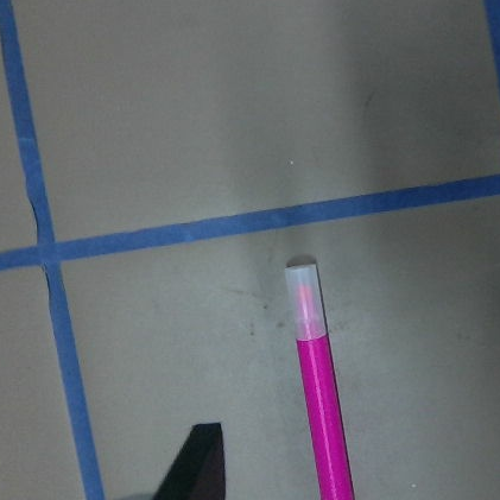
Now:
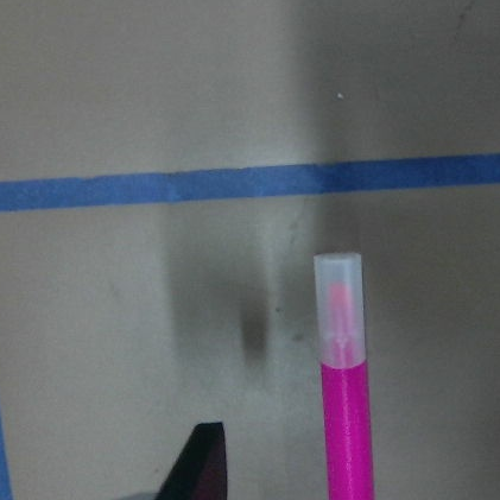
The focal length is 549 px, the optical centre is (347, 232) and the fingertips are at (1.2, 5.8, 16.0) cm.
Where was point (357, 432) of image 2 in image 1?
[324, 381]
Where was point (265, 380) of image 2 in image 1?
[261, 356]
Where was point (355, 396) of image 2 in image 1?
[321, 357]
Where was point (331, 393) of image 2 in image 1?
[304, 357]
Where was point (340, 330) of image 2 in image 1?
[305, 315]
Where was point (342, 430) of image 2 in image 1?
[314, 382]
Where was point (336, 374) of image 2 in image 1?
[305, 344]
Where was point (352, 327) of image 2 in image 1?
[313, 312]
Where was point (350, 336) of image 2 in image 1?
[313, 318]
